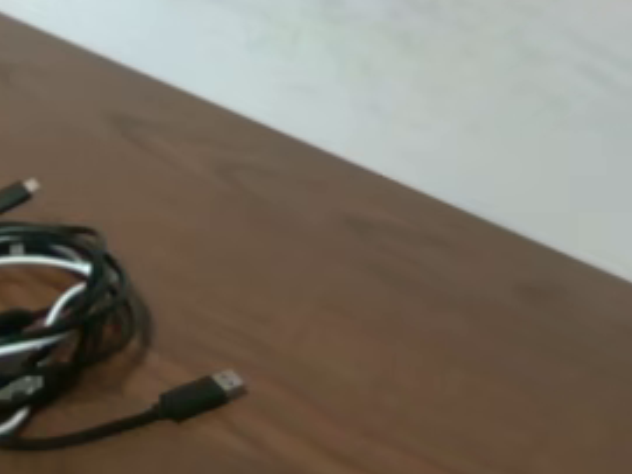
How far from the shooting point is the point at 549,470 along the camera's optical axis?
379 millimetres

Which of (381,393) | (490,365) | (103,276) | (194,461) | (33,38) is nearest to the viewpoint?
(194,461)

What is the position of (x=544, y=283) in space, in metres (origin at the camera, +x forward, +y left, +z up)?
(0.555, -0.169, -0.035)

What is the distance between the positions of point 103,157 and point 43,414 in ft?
0.820

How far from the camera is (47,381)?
0.323 m

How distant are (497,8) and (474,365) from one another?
278 mm

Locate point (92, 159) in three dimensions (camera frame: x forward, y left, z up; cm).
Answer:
(52.6, 15.3, 5.3)

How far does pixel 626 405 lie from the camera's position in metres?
0.448

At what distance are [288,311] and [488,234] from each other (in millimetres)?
229

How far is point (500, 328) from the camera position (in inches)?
19.07

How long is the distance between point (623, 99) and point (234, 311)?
0.337m

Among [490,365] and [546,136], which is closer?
[490,365]

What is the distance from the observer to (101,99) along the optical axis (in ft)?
2.012

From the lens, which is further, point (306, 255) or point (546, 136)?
point (546, 136)

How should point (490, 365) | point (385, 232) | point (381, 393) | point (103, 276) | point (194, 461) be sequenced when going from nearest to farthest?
point (194, 461)
point (103, 276)
point (381, 393)
point (490, 365)
point (385, 232)

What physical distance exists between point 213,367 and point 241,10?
0.362 m

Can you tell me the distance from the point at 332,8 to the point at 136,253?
0.279m

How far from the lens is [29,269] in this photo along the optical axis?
15.86 inches

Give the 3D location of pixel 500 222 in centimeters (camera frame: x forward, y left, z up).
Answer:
(62.5, -15.3, 1.1)

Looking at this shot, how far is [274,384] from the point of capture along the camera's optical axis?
1.243 feet

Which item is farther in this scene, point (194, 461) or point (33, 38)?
point (33, 38)

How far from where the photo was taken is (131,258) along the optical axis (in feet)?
1.442

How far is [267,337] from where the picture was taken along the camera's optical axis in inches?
16.10
